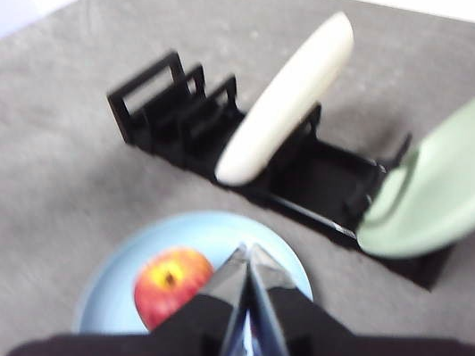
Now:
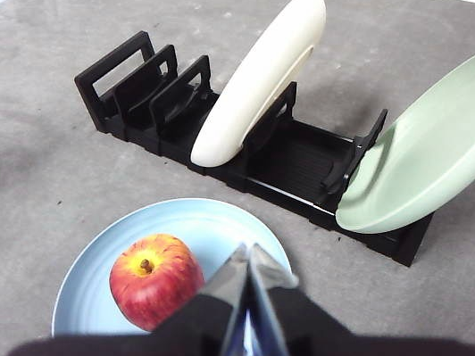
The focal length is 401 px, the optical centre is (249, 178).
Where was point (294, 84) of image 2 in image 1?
[319, 105]
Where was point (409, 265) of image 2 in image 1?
[430, 290]
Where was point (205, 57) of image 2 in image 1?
[232, 76]
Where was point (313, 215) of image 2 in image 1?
[335, 235]
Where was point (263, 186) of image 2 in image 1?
[286, 204]
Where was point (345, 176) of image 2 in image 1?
[368, 197]
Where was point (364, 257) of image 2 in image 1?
[385, 279]
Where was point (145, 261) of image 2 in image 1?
[169, 275]
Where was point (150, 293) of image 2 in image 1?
[172, 304]
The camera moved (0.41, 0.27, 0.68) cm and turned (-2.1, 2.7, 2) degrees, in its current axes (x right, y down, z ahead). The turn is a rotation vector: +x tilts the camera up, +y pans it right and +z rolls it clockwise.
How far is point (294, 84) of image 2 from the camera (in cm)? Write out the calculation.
Same point in image 1: (319, 105)
Lens distortion: small
With the camera's turn undone = (319, 105) rotated by (2.1, -2.7, -2) degrees = (297, 88)
Disparity in y = 88 - 84 = 4 px, too small to triangulate
Estimated depth: about 43.5 cm
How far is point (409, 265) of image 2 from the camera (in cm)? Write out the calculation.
Same point in image 1: (430, 290)
Lens distortion: small
With the camera's turn undone = (430, 290) rotated by (2.1, -2.7, -2) degrees = (410, 266)
Disparity in x = 410 - 409 = 1 px, too small to triangulate
Estimated depth: about 36.4 cm
